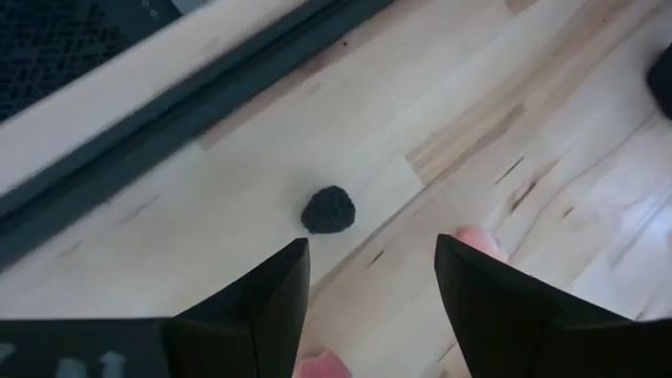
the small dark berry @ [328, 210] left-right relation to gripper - Left.
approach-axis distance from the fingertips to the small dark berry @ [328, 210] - 5.8cm.
